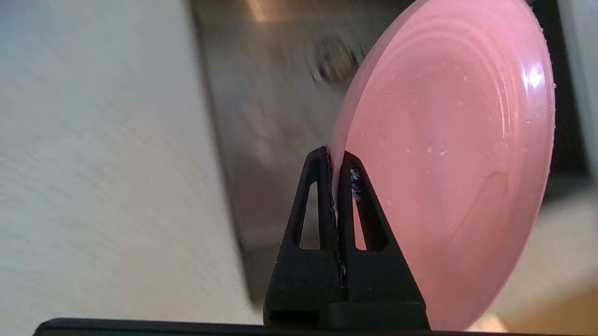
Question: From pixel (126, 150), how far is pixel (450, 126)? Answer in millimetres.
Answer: 229

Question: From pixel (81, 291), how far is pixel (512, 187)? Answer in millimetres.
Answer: 314

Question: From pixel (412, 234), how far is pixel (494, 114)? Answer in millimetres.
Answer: 94

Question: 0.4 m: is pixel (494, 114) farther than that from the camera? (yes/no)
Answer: No

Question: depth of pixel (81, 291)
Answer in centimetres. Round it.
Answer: 22

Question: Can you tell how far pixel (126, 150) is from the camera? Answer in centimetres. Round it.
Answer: 23

